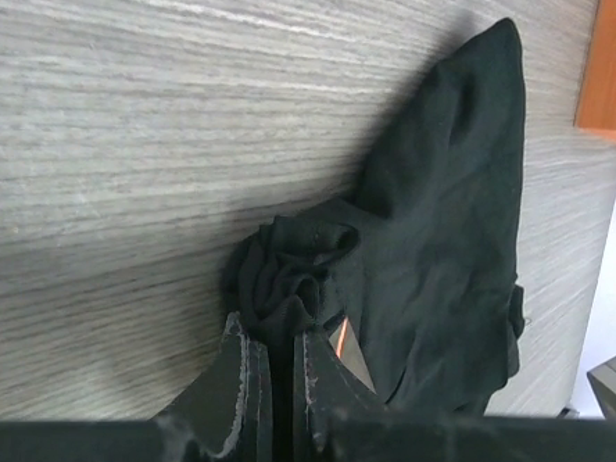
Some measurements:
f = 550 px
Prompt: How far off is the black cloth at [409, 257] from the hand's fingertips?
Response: 106 mm

